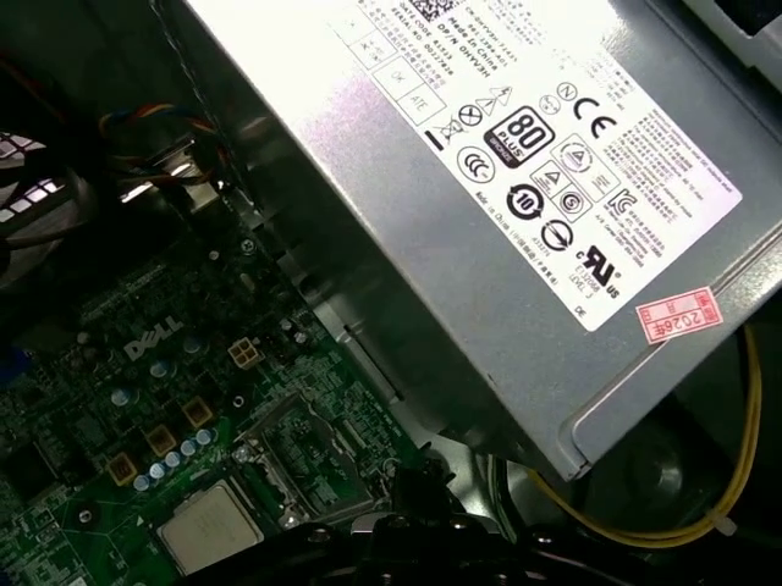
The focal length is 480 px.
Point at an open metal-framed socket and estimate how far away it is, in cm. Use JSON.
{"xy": [312, 458], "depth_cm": 20.9}
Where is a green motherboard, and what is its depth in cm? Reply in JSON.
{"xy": [111, 427], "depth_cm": 20.5}
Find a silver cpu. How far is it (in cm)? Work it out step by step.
Location: (210, 526)
Edges: (170, 553), (243, 507)
Size in pixels = √((243 - 170)² + (553 - 507)²) = 86 px
Real size ≈ 3.3 cm
Distance = focal length × real size / size in pixels = 480 × 3.3 / 86 = 18.4 cm
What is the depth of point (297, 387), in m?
0.21
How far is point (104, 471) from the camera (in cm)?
20.2
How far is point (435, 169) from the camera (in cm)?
8.7
